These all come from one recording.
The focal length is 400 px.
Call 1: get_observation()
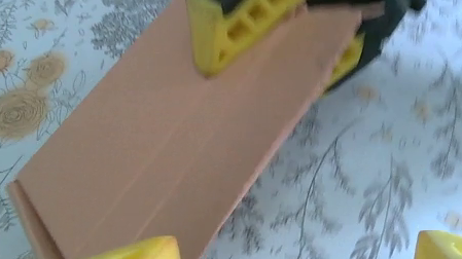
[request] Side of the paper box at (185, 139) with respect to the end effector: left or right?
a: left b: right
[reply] a
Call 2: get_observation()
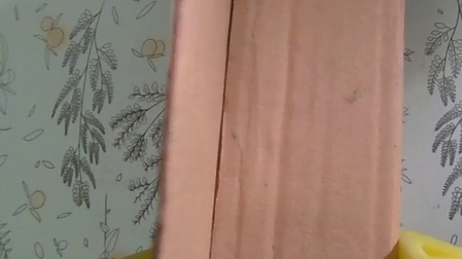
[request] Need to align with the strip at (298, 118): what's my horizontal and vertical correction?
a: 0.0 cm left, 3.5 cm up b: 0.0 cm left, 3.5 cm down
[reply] a
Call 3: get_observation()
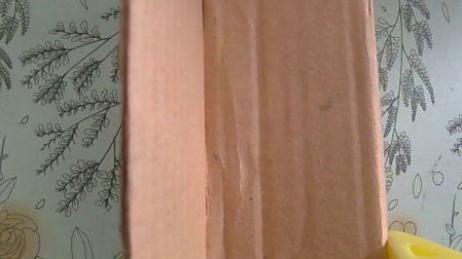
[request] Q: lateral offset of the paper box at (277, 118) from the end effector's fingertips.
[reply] 0.4 cm left
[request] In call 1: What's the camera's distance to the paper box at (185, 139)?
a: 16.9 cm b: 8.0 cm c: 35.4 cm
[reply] a
